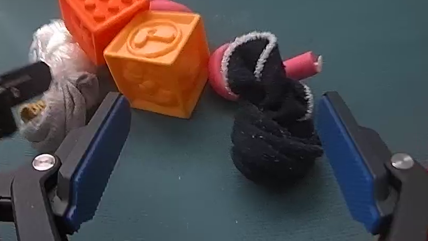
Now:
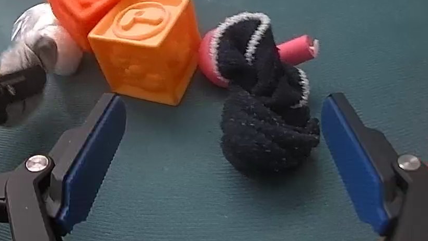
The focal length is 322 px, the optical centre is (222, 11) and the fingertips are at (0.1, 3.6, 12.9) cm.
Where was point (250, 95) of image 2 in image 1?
[258, 110]
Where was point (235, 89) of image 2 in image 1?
[244, 104]
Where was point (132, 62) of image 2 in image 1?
[145, 78]
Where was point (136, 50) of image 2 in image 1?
[149, 67]
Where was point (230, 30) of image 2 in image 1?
[239, 49]
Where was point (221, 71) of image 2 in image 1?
[231, 87]
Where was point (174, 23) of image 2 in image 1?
[186, 41]
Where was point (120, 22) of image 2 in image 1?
[134, 40]
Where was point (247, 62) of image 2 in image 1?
[256, 79]
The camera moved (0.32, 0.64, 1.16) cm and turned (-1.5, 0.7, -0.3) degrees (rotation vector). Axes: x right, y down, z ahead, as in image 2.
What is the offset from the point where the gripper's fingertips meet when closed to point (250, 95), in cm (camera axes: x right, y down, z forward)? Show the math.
Match in image 1: (258, 110)
Lens distortion: small
Without the rotation = (258, 110) rotated by (1.5, -0.7, 0.3) degrees = (253, 101)
Disparity in y = 101 - 95 = 6 px, too small to triangulate
Estimated depth ≈ 15.0 cm
Right of the camera = (x - centre x) × depth / focal length = (250 - 222) × 15.0 / 322 = 1.3 cm
Down from the camera = (y - centre y) × depth / focal length = (95 - 11) × 15.0 / 322 = 3.9 cm
From the fingertips = (right, down, depth) - fingertips = (1.3, 3.9, 15.0) - (0.1, 3.6, 12.9) = (1.2, 0.3, 2.1) cm
Between the fingers? no
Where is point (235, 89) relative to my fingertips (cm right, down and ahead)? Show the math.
Match in image 1: (244, 104)
Lens distortion: small
Without the rotation = (244, 104) rotated by (1.5, -0.7, 0.3) degrees = (239, 95)
Disparity in y = 95 - 89 = 6 px, too small to triangulate
Estimated depth ≈ 15.9 cm
Right of the camera = (x - centre x) × depth / focal length = (235 - 222) × 15.9 / 322 = 0.6 cm
Down from the camera = (y - centre y) × depth / focal length = (89 - 11) × 15.9 / 322 = 3.9 cm
From the fingertips = (right, down, depth) - fingertips = (0.6, 3.9, 15.9) - (0.1, 3.6, 12.9) = (0.5, 0.3, 3.0) cm
Between the fingers? no
